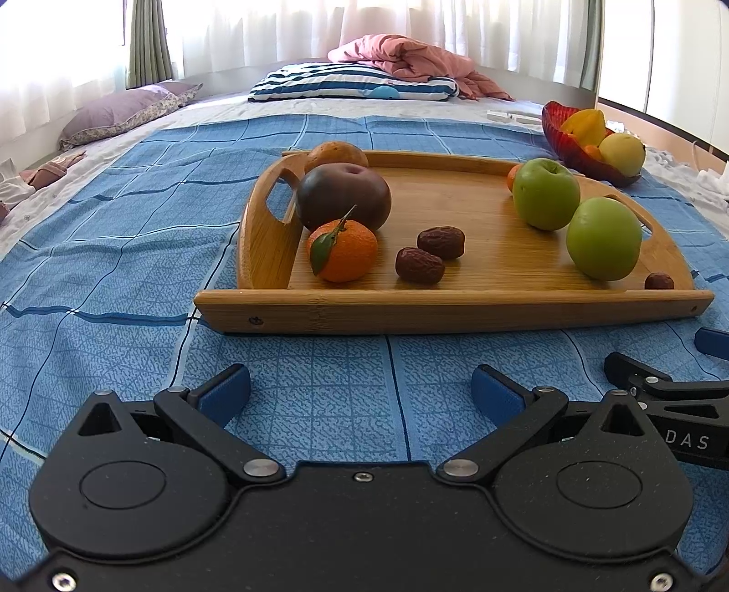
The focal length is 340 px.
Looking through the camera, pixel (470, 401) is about 6 inches away.
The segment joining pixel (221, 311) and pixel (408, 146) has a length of 15 inches.
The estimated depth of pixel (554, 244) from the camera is 10 inches.
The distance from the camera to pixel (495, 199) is 12 inches.
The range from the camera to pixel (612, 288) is 8 inches.
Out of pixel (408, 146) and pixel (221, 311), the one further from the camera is pixel (408, 146).
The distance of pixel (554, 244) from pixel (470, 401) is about 7 inches.
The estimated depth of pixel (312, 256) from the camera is 7 inches.
